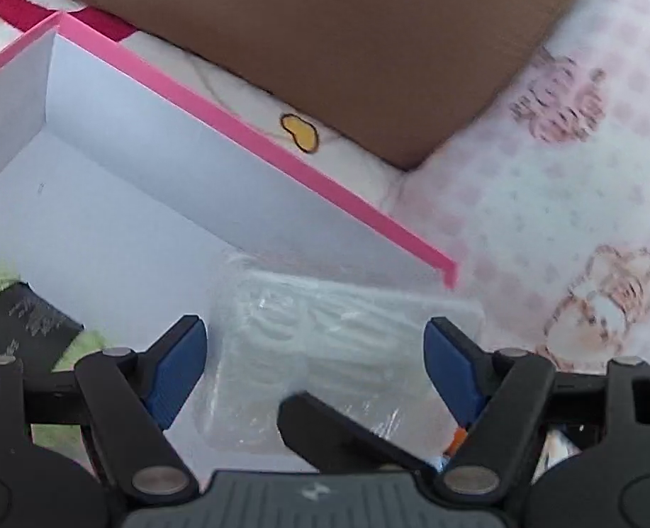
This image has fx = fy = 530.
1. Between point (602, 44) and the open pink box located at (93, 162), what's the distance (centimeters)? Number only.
40.0
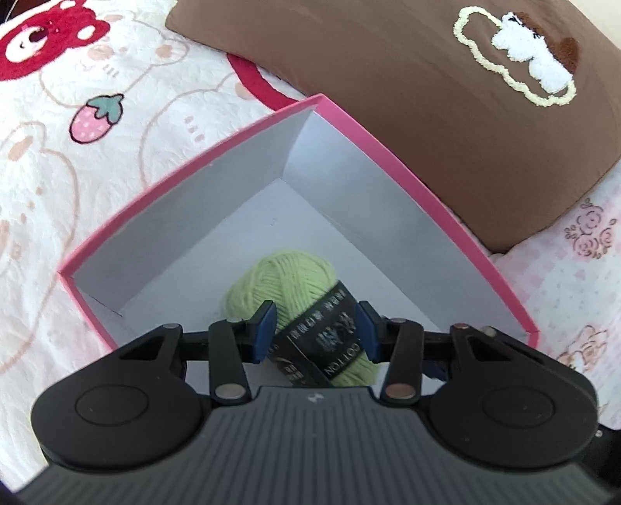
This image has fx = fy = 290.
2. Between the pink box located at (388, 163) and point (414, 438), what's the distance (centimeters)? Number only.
18.9
